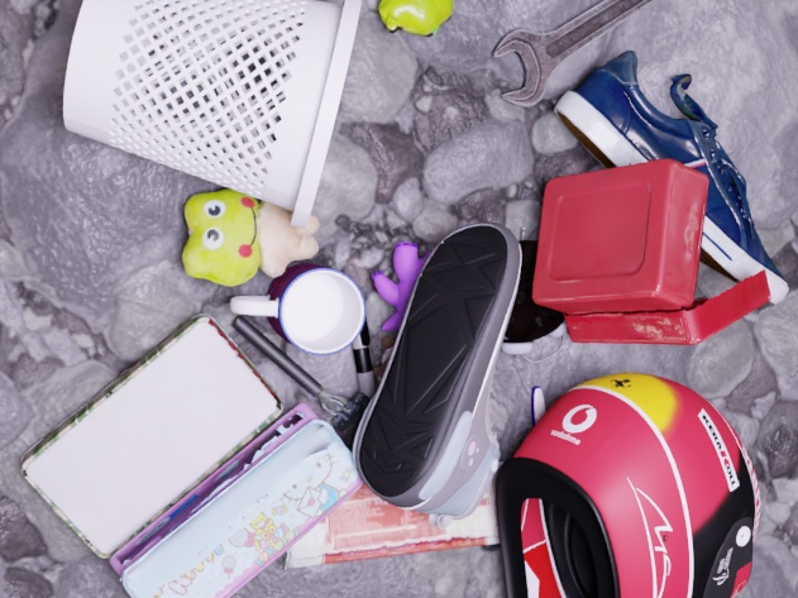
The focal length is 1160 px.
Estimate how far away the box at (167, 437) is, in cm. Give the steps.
Endpoints: (56, 514), (247, 358)
Real span ~ 21.3 cm
Span in pixels = sqrt((247 - 56)**2 + (514 - 358)**2) = 247 px
Depth = focal length * real span / span in pixels = 1160 * 21.3 / 247 = 100.0 cm
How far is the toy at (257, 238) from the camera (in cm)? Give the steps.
Endpoints: (183, 246), (318, 246)
Real span ~ 11.6 cm
Span in pixels = 318 - 183 = 135 px
Depth = focal length * real span / span in pixels = 1160 * 11.6 / 135 = 99.7 cm
